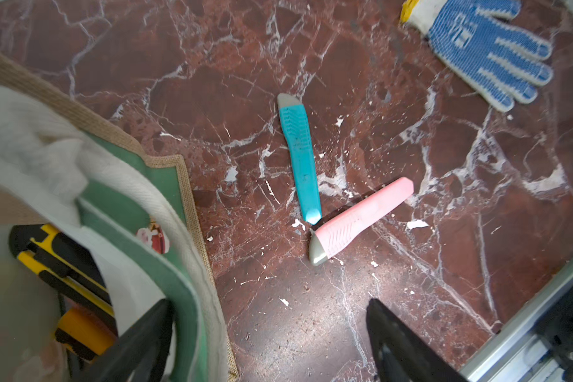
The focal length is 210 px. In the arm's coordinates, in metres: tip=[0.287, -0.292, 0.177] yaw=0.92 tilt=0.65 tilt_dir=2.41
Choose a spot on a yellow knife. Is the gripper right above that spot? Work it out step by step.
Yellow knife: at (63, 261)
Spot straight below the gripper: (263, 259)
Error right in the picture ≈ -0.193 m
Error up in the picture ≈ 0.005 m
Picture right, in the arm's axes = (cos(yaw), sin(yaw)) = (cos(0.92), sin(0.92)) = (0.606, 0.796)
Picture up, in the arm's axes = (-sin(yaw), cos(yaw)) = (-0.796, 0.606)
Move = error right * picture right + error up * picture up = -0.193 * (0.606, 0.796) + 0.005 * (-0.796, 0.606) = (-0.121, -0.151) m
Goal = tip + move = (0.287, -0.292) + (-0.121, -0.151) = (0.166, -0.443) m
Length of the move = sqrt((-0.121)^2 + (-0.151)^2) = 0.193 m
Lined up (within 0.02 m)? 0.193 >= 0.02, so no
